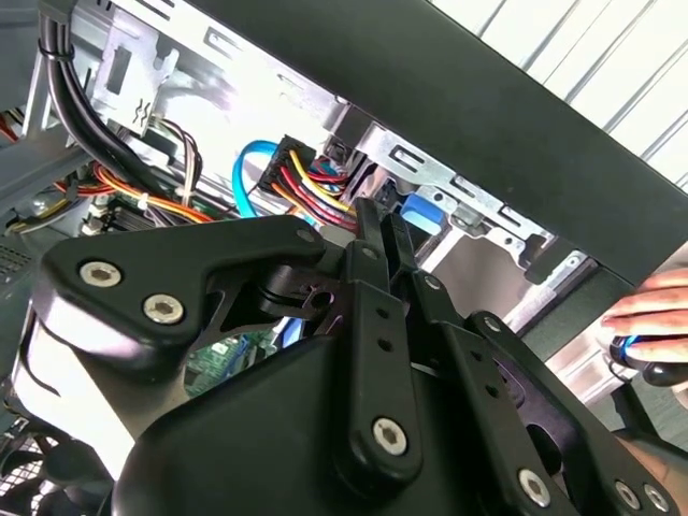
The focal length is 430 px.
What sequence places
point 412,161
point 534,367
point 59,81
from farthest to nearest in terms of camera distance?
point 59,81
point 412,161
point 534,367

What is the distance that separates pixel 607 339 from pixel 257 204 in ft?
1.096

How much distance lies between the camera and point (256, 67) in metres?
0.131

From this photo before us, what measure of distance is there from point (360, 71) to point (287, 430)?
0.346 feet

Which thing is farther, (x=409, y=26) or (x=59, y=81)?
(x=59, y=81)

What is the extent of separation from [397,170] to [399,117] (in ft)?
0.063

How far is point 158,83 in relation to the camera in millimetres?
239

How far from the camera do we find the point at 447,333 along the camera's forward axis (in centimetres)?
10.0

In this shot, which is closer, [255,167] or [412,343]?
[412,343]

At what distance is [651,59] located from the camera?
0.282 m

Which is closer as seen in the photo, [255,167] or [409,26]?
[409,26]

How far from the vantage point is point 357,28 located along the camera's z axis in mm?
123

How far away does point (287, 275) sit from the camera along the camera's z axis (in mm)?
107

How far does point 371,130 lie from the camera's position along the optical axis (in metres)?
0.141

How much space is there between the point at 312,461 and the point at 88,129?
194mm

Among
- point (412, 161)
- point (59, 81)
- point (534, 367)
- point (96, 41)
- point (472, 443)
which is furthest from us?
point (96, 41)

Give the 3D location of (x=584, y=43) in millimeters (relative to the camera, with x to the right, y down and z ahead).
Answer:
(159, -140, 277)

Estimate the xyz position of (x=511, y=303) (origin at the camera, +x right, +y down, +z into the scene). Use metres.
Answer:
(0.073, 0.021, 0.184)

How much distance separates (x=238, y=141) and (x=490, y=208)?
8.58 inches

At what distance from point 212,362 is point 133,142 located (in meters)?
0.216

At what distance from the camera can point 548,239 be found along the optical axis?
16.1cm

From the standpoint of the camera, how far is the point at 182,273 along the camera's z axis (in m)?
0.079

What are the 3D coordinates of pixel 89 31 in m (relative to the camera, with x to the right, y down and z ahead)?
(-0.163, -0.144, 0.271)
